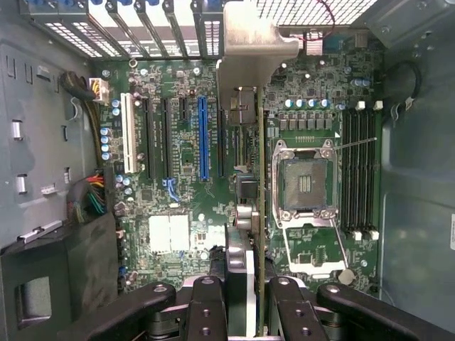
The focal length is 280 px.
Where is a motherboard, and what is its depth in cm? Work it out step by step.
Location: (179, 153)
Edges: (112, 165), (378, 165)
Apparent size = 378 - 112 = 266 px
Real size ≈ 30.6 cm
Distance from the camera = focal length × real size / apparent size = 280 × 30.6 / 266 = 32.2 cm
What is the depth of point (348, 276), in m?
0.334
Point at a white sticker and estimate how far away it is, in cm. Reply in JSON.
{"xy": [452, 230], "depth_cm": 22.7}
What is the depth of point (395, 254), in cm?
30.4
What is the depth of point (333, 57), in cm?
31.4
